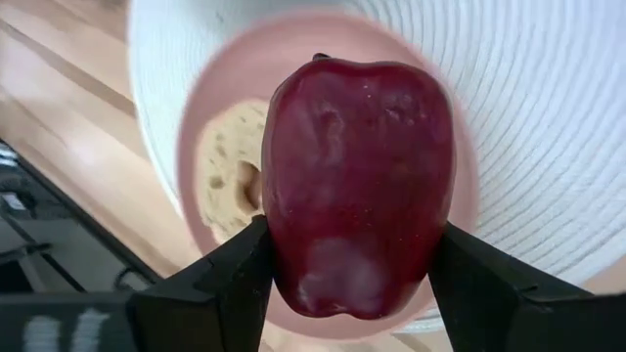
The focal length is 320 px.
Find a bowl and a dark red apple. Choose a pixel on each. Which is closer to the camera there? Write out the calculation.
Bowl: pixel (246, 69), depth ≈ 20.3 cm
Dark red apple: pixel (357, 159), depth ≈ 7.6 cm
Depths: 7.6 < 20.3
Closer: dark red apple
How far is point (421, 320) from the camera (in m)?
0.170
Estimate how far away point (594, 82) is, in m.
0.139
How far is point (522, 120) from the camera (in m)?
0.152
